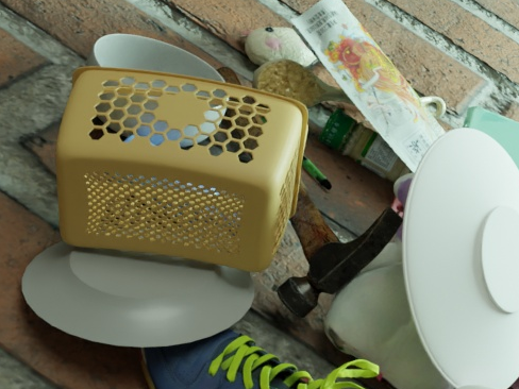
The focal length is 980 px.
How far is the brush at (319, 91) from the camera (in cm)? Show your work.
Edges: (255, 70), (441, 117)
Physical size parallel to the image plane ≈ 21.7 cm
Apparent size = √((441 − 255)² + (117 − 70)²) = 192 px
Distance = focal length × physical size / apparent size = 980 × 21.7 / 192 = 110.8 cm
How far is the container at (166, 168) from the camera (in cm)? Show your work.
Edges: (56, 149), (300, 186)
Physical size parallel to the image plane ≈ 19.7 cm
Apparent size = √((300 − 56)² + (186 − 149)²) = 247 px
Distance = focal length × physical size / apparent size = 980 × 19.7 / 247 = 78.2 cm
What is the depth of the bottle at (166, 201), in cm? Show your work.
Edges: (89, 194), (242, 216)
Physical size parallel to the image plane ≈ 13.6 cm
Apparent size = √((242 − 89)² + (216 − 194)²) = 155 px
Distance = focal length × physical size / apparent size = 980 × 13.6 / 155 = 86.0 cm
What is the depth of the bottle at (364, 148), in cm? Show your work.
Edges: (327, 117), (407, 173)
Physical size parallel to the image plane ≈ 10.5 cm
Apparent size = √((407 − 327)² + (173 − 117)²) = 98 px
Distance = focal length × physical size / apparent size = 980 × 10.5 / 98 = 105.0 cm
